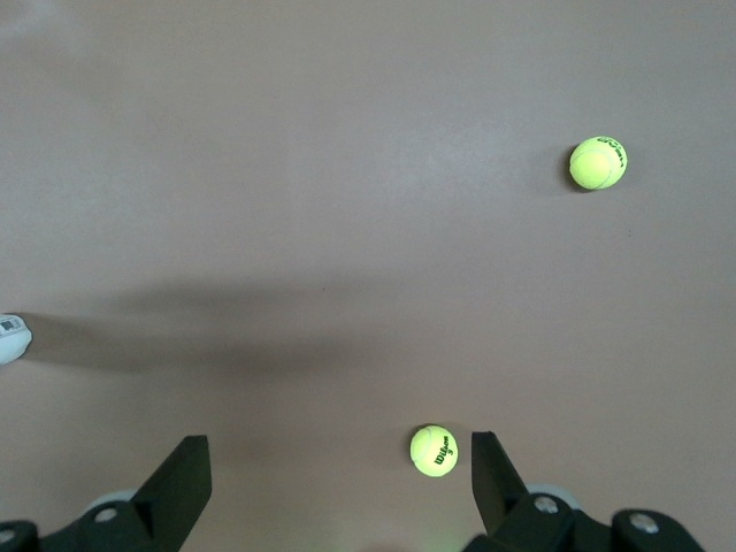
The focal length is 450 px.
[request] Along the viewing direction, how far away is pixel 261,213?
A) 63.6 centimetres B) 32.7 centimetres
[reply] A)
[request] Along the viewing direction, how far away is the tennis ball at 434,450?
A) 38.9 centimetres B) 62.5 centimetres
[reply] B)
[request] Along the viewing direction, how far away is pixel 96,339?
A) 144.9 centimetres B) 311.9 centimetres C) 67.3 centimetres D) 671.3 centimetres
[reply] C)
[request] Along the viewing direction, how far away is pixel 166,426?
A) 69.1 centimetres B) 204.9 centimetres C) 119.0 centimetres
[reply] A)
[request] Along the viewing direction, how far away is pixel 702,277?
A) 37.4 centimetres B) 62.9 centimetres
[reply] B)
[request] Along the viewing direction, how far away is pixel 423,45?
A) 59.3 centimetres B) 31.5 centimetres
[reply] A)
